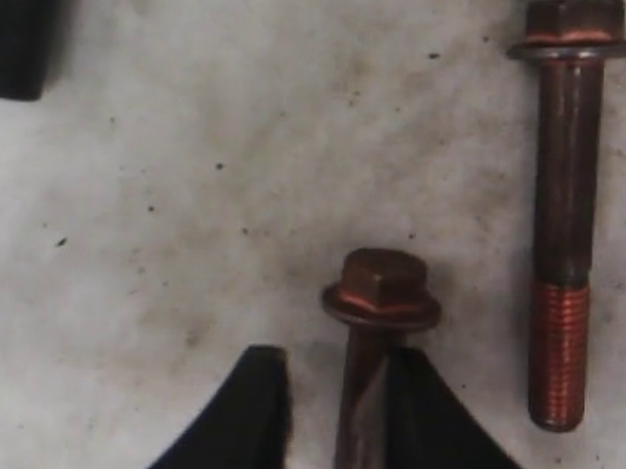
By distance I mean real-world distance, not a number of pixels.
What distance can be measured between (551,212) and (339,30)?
1.84 inches

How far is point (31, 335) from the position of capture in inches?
5.12

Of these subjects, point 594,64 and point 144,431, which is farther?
point 144,431

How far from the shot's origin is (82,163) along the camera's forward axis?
0.124 meters

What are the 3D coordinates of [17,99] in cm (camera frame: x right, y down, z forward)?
(-4.5, -2.1, 11.2)

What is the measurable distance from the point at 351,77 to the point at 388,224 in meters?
0.026

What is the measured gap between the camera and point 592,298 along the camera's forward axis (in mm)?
133

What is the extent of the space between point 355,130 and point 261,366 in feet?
0.145

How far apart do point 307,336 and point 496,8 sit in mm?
66

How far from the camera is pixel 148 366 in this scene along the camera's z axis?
0.433 feet

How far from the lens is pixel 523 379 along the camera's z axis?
0.445ft

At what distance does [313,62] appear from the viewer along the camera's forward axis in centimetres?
12.2

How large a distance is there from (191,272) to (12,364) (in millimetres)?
35

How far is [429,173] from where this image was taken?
0.417 ft

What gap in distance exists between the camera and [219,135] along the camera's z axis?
12.4 centimetres

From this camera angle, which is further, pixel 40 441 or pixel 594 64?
pixel 40 441

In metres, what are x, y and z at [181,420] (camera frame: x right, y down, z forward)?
(-0.024, 0.033, 0.134)

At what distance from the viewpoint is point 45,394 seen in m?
0.132

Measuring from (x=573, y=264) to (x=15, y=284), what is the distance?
0.095 metres

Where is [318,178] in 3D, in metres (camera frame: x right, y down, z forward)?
(0.001, -0.010, 0.126)
